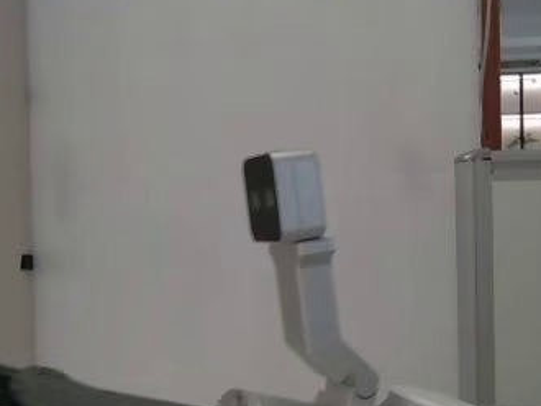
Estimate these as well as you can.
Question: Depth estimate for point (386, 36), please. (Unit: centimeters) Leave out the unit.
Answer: 74.7

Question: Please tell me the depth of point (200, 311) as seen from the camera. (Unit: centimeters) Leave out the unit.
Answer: 76.5

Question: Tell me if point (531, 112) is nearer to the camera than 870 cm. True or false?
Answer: true

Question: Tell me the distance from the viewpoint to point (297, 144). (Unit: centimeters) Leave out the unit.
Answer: 75.3

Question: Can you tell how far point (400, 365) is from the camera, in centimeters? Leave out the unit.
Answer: 75.5

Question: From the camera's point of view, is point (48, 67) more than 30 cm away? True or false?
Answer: true

